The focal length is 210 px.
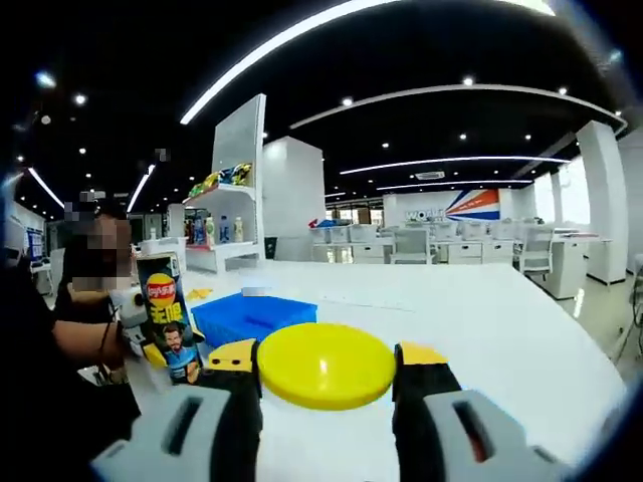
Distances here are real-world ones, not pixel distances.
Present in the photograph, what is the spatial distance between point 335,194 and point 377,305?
5.142m

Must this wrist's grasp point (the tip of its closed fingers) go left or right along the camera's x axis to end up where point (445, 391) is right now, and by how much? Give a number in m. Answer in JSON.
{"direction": "right", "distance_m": 0.029}

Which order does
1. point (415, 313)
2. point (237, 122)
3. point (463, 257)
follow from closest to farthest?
1. point (415, 313)
2. point (237, 122)
3. point (463, 257)

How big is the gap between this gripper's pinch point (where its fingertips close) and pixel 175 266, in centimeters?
24.4

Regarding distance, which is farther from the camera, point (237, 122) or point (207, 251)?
point (237, 122)

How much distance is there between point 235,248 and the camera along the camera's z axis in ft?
4.038

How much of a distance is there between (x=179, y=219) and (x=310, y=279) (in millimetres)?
6700

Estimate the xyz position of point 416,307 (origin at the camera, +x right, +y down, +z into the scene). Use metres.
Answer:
(0.224, 0.176, 0.515)

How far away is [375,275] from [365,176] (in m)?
5.011

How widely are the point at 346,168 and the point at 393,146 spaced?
1471 mm

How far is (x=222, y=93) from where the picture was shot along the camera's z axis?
208.7cm

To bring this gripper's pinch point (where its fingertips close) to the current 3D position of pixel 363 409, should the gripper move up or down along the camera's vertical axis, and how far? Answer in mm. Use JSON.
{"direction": "down", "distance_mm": 155}

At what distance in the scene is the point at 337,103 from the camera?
267.4cm

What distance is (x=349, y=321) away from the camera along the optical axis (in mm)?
479

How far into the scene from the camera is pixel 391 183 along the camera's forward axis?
18.150 feet

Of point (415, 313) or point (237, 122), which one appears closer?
point (415, 313)

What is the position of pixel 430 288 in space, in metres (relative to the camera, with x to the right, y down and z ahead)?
(0.332, 0.159, 0.653)

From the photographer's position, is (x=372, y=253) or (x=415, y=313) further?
(x=372, y=253)

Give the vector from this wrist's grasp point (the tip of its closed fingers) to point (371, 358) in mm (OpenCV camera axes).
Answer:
(7, 0, -39)

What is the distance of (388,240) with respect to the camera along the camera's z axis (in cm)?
266.8

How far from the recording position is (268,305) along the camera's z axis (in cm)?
46.1

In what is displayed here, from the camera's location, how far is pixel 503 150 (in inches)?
136.21

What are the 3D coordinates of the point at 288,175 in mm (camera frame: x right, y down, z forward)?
(-675, -1034, 3128)

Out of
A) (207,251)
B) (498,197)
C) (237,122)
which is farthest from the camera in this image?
(498,197)

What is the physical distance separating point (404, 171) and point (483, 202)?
2.543 metres

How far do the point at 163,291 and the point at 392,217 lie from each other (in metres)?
5.692

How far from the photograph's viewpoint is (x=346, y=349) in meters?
0.095
